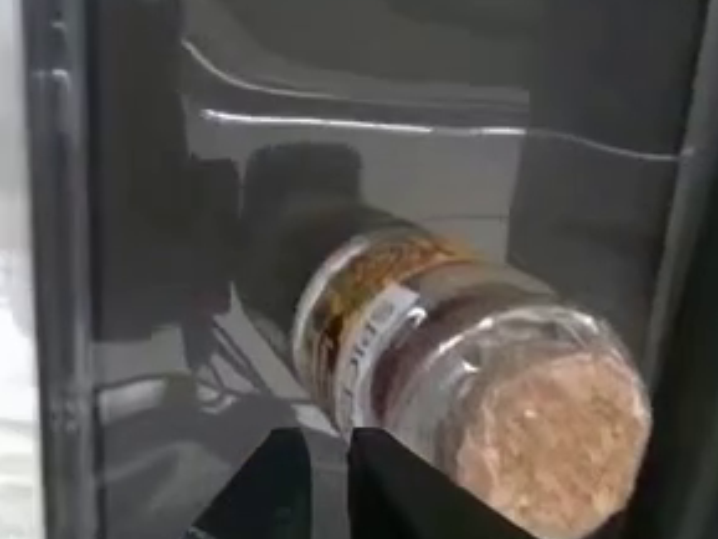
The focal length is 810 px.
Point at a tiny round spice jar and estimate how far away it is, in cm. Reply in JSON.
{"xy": [450, 353], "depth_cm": 12.0}
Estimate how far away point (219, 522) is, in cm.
7.7
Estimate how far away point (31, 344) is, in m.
0.151
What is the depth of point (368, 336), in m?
0.134
